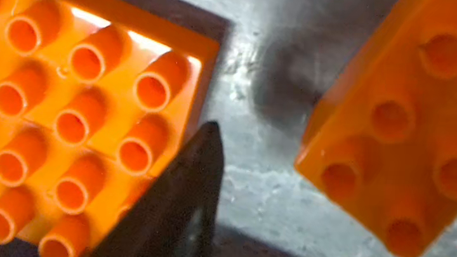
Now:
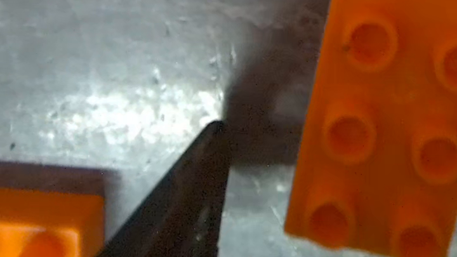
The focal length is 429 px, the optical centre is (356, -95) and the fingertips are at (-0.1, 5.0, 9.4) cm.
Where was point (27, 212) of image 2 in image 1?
[157, 33]
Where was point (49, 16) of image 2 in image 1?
out of view
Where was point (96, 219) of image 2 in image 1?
[212, 58]
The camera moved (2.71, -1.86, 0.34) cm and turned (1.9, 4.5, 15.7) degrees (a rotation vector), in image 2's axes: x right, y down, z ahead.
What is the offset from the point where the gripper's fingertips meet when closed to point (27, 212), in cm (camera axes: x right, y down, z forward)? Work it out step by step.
In image 1: (157, 33)
Lens distortion: small
Without the rotation = (157, 33) rotated by (-1.9, -4.5, -15.7) degrees = (159, 110)
Parallax in x = 159 - 27 = 132 px
Pixels from centre = 159 - 356 = -197 px
Depth = (focal length * move right - pixels from centre * move ahead) / parallax = (429 * 2.71 - (-197) * 0.34) / 132 = (1162.59 - (-66.98)) / 132 = 1229.57 / 132 = 9.3 cm
Right of the camera ~ -7.2 cm
Down from the camera ~ 6.3 cm
From the fingertips = (right, down, depth) - fingertips = (-7.2, 6.3, 9.3) - (-0.1, 5.0, 9.4) = (-7.1, 1.3, -0.1) cm
Between the fingers? no
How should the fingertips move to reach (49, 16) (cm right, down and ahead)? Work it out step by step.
In image 1: out of view, so can't triangulate
Estimated depth ~ 9.5 cm
Right of the camera ~ -6.8 cm
Down from the camera ~ 2.3 cm
From the fingertips = (right, down, depth) - fingertips = (-6.8, 2.3, 9.5) - (-0.1, 5.0, 9.4) = (-6.7, -2.7, 0.1) cm
Between the fingers? no
